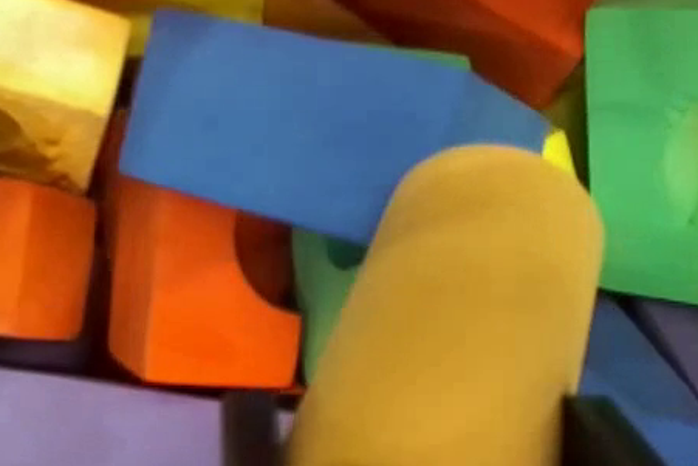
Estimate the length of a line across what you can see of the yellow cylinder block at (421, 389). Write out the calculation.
Real span ≈ 3.6 cm
Edges: (316, 368), (560, 418)
Span in the image = √((560 − 316)² + (418 − 368)²) = 249 px
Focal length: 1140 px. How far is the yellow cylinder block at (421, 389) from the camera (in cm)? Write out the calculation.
Distance = focal length × real span ÷ span in the image = 1140 × 3.6 ÷ 249 = 16.5 cm
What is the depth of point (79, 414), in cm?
28.1
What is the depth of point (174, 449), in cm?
27.8
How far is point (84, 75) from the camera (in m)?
0.25
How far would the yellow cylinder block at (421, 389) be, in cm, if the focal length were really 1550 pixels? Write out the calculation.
Distance = focal length × real span ÷ span in the image = 1550 × 3.6 ÷ 249 = 22.4 cm
